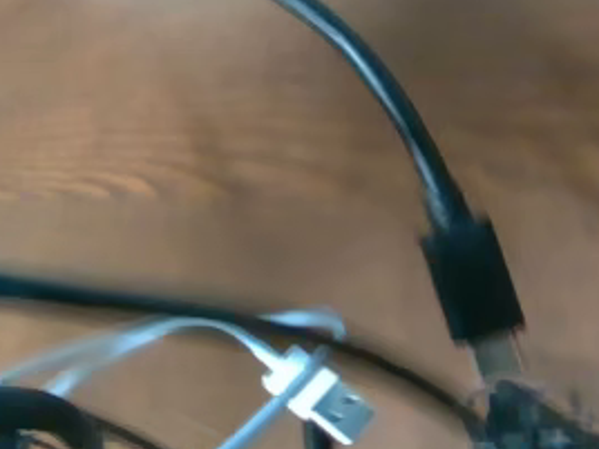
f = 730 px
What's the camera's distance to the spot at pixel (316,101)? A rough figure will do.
0.40 meters

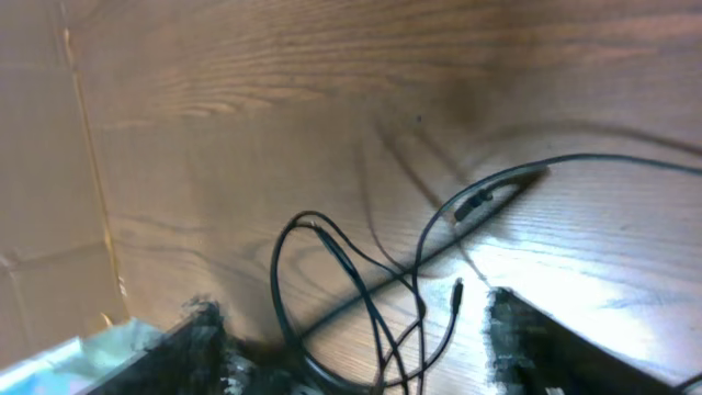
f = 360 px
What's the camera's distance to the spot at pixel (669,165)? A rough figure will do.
0.25 meters

